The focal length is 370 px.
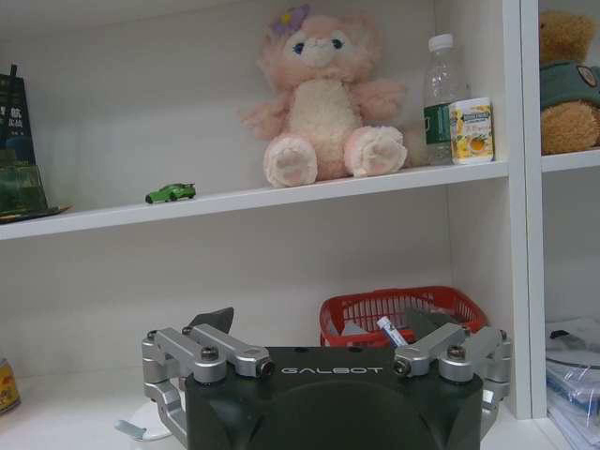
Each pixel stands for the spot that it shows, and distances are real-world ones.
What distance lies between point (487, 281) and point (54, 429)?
728 millimetres

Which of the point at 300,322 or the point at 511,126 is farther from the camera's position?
the point at 300,322

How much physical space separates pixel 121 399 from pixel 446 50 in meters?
0.790

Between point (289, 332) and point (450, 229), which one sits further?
point (289, 332)

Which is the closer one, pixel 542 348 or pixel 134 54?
pixel 542 348

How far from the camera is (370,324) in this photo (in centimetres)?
70.8

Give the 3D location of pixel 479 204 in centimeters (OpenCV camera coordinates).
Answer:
(26.0, -3.7, 53.4)

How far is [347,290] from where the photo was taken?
0.720 metres

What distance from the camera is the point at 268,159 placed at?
474 millimetres

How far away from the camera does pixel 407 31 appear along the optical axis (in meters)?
0.631

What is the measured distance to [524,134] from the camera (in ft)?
1.403

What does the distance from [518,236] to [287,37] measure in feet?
1.414

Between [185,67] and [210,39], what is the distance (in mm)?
68

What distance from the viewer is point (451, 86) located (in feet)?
1.677

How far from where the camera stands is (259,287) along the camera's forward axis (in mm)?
730

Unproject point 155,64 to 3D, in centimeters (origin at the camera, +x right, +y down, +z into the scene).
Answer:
(-26.6, -30.3, 67.0)

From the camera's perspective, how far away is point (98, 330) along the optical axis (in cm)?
77.3

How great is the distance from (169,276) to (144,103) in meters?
0.334

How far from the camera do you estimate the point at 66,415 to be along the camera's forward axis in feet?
2.100

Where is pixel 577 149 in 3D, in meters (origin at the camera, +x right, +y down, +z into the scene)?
(0.333, -0.097, 0.438)

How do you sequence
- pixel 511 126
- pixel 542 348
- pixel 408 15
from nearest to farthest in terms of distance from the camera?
pixel 511 126
pixel 542 348
pixel 408 15

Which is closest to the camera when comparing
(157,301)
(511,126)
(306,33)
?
(511,126)

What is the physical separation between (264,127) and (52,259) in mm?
540
